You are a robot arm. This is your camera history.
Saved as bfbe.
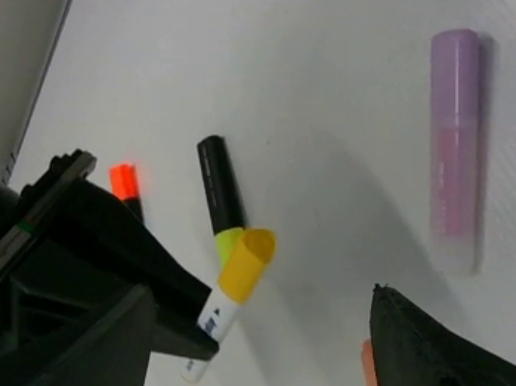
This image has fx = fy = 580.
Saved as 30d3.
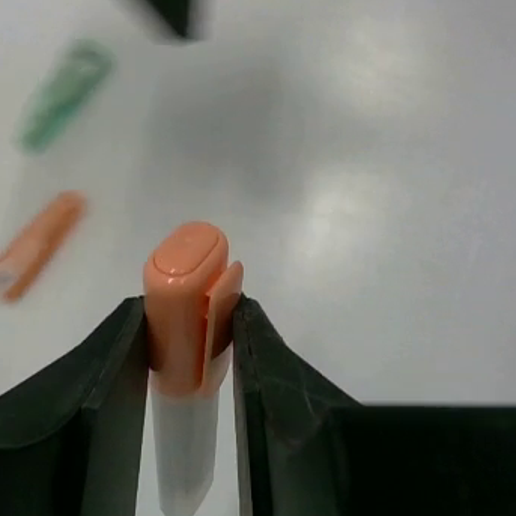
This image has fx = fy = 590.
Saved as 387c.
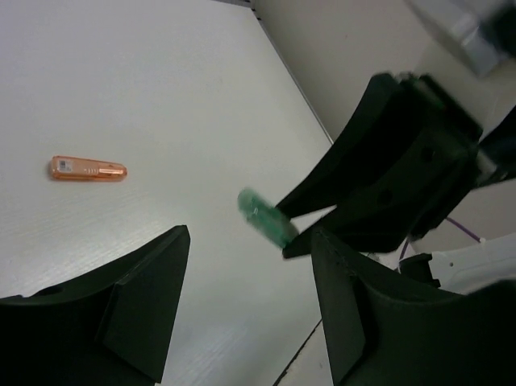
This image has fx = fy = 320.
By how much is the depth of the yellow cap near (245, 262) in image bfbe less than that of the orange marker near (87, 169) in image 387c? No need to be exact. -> 7 inches
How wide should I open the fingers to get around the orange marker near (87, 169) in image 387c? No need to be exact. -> 1 inch
